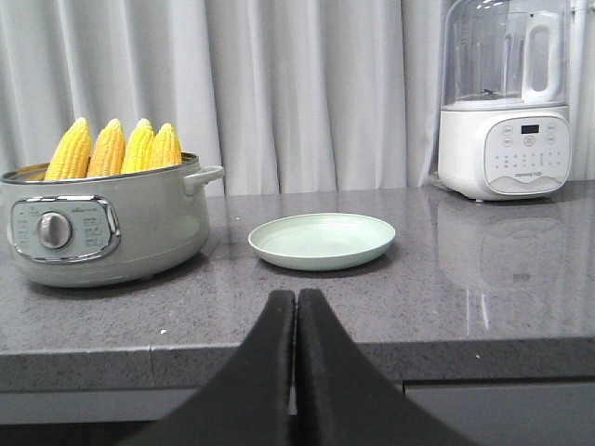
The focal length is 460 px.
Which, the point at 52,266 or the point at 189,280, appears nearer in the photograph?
the point at 52,266

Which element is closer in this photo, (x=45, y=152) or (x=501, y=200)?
(x=501, y=200)

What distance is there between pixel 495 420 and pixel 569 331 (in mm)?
105

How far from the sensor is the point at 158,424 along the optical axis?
6.3cm

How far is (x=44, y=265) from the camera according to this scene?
0.509m

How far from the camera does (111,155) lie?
0.654 metres

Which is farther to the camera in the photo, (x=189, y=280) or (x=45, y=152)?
(x=45, y=152)

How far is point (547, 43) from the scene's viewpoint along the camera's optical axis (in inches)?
30.94

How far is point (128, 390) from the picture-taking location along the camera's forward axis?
432 millimetres

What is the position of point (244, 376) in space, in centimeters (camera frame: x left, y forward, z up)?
(0.9, 7.8, -2.8)

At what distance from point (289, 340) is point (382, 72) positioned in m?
0.923

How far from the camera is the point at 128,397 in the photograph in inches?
17.22

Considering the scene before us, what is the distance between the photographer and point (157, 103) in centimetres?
99.5

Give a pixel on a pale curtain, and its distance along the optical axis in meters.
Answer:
(308, 93), 0.969 meters

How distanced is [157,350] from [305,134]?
0.665m

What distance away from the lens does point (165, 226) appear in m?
0.542

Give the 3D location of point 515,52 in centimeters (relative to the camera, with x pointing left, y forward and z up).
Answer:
(-37.8, 81.5, 27.3)

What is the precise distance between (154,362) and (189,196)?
0.218m
